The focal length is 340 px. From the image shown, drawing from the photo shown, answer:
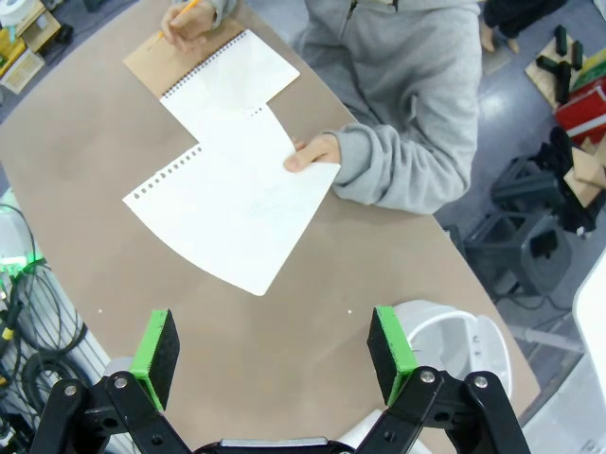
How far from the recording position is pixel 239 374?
0.528 m

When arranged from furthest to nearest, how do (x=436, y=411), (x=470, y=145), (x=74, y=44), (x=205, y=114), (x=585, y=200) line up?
(x=74, y=44) > (x=585, y=200) > (x=205, y=114) > (x=470, y=145) > (x=436, y=411)

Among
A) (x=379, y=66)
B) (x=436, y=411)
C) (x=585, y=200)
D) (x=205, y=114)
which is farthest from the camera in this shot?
(x=585, y=200)

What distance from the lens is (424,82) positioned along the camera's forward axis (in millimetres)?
493

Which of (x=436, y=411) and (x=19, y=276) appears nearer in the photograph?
(x=436, y=411)

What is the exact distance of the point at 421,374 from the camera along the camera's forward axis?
0.097 meters

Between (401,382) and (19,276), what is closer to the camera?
(401,382)

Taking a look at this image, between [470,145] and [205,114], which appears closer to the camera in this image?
[470,145]

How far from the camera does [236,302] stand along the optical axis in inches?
21.03

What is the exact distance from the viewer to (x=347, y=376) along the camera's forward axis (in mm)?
540

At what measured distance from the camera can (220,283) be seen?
0.534m

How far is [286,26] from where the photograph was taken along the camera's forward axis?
58.12 inches

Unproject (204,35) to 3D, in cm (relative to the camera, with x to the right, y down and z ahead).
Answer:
(-18.6, -37.6, 55.3)

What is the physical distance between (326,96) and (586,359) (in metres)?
2.073

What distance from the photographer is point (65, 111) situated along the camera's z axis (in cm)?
52.6

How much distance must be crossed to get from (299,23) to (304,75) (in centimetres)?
119.7

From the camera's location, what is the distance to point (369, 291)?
550mm

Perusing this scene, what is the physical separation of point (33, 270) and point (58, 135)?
33.5cm

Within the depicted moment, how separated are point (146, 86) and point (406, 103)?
1.552 feet

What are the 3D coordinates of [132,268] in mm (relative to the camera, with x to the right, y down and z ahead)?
(-287, 55, 524)

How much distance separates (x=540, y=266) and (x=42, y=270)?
1.593 meters

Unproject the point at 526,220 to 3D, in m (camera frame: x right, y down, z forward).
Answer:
(0.894, -0.057, 1.174)

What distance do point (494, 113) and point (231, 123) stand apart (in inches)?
63.16
